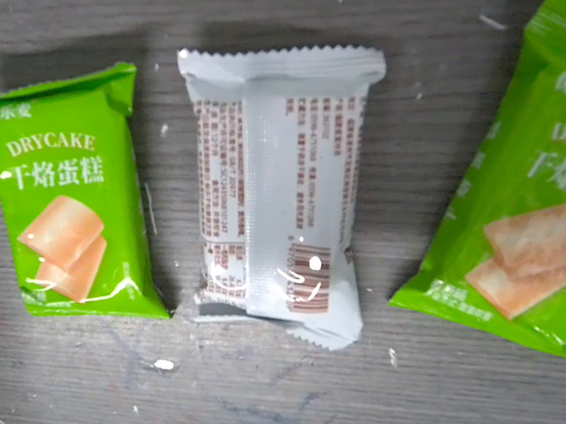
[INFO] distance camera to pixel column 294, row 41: 0.129 m
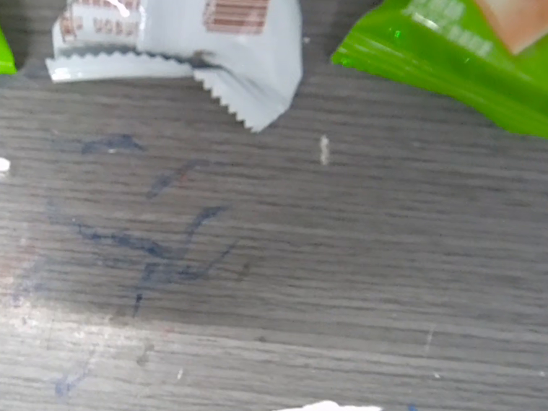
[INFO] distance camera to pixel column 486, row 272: 0.148 m
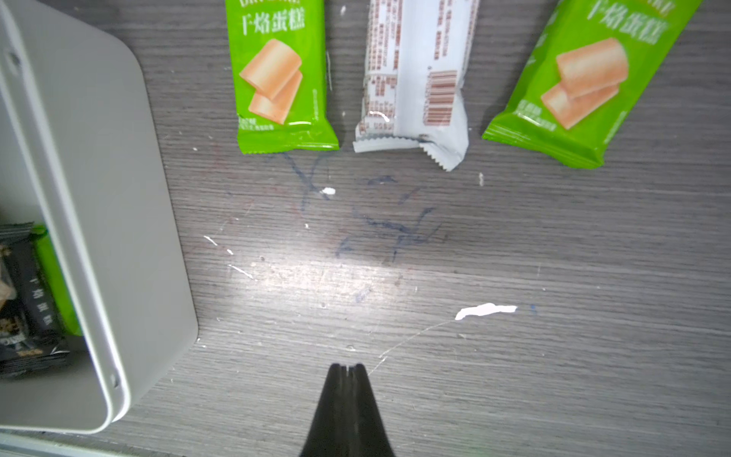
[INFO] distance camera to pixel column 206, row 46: 0.132 m
